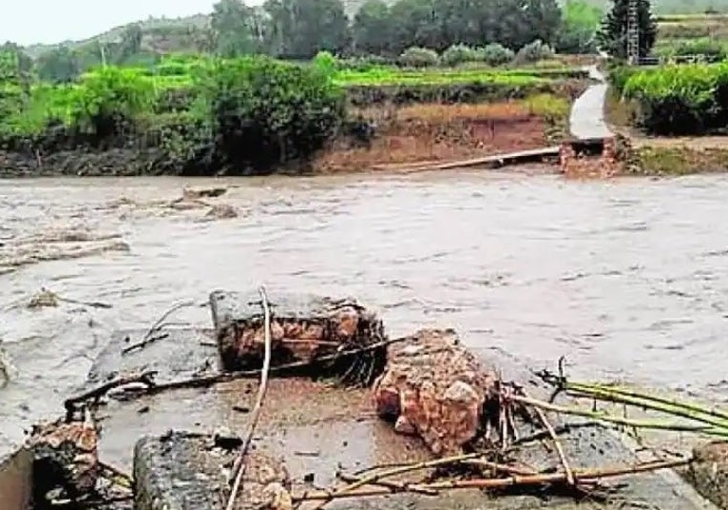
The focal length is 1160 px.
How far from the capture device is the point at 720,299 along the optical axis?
13634mm

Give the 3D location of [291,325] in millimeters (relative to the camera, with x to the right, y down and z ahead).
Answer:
(-485, 472, 7723)

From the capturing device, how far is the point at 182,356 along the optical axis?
27.4 ft

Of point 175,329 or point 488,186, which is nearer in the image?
point 175,329

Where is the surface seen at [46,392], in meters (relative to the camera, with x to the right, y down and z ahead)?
(-2.46, 1.06, 8.90)

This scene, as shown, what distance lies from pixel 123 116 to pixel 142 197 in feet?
34.0

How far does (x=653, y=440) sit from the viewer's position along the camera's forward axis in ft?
22.6

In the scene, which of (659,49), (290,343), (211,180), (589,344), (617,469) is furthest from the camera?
(659,49)

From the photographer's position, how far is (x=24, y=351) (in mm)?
10294

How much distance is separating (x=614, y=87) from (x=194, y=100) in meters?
15.6

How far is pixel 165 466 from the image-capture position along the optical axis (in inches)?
186

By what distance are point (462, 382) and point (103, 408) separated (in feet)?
7.77

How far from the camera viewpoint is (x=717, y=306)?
43.1 feet

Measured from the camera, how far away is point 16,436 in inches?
299

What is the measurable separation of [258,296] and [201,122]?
28.4m

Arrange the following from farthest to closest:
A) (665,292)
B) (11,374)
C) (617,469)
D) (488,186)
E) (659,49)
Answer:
(659,49) > (488,186) > (665,292) > (11,374) > (617,469)

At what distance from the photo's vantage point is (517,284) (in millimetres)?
15018

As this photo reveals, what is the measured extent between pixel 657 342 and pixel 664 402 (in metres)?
4.89

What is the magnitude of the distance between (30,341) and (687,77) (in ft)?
93.5

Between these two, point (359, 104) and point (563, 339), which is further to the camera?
point (359, 104)

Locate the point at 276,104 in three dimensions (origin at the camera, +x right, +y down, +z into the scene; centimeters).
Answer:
(-260, -445, 3444)

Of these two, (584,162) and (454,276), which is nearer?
(454,276)

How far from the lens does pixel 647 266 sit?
16227 millimetres
